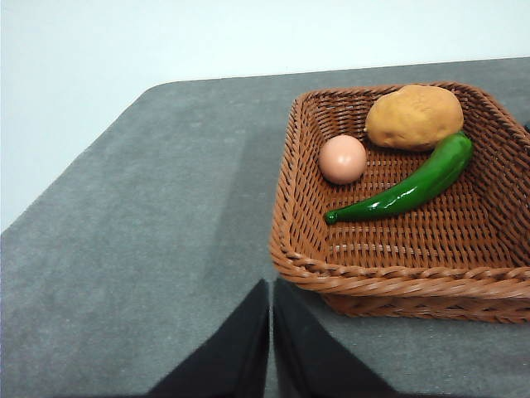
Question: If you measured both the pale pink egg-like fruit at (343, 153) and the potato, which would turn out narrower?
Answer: the pale pink egg-like fruit

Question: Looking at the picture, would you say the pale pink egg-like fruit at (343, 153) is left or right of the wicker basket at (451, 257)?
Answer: left

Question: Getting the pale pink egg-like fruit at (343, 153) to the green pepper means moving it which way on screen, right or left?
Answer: right

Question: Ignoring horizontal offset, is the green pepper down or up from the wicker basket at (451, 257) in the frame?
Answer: up

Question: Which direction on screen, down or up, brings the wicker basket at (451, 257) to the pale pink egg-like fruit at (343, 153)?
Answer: up

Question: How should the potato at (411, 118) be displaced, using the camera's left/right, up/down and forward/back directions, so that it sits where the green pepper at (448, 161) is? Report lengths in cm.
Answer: right 1.9 centimeters; down 4.4 centimeters; back 3.4 centimeters

